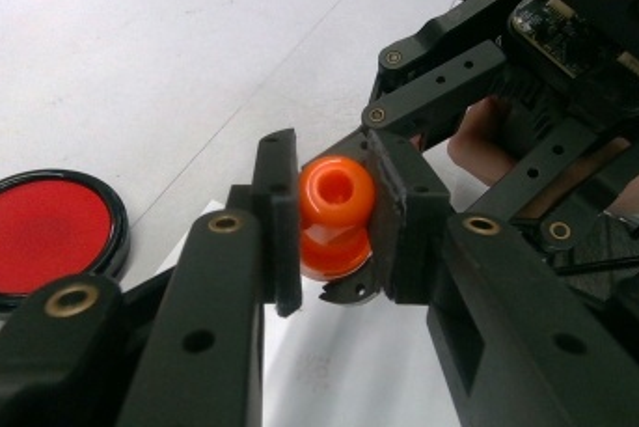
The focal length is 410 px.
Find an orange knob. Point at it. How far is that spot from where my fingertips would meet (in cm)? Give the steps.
Where the fingertips would meet: pixel (321, 185), depth ~ 10.8 cm
Orange knob: pixel (334, 181), depth ~ 10.0 cm
Ahead = object depth - fingertip depth = 10.0 - 10.8 = -0.8 cm
Right of the fingertips ~ 0.3 cm
Down from the fingertips ~ -0.1 cm
Distance = sqrt(ahead**2 + right**2 + down**2) = sqrt((-0.8)**2 + 0.3**2 + (-0.1)**2) = 0.9 cm
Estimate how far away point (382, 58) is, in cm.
13.7
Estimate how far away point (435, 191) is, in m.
0.08
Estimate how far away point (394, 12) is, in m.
0.36
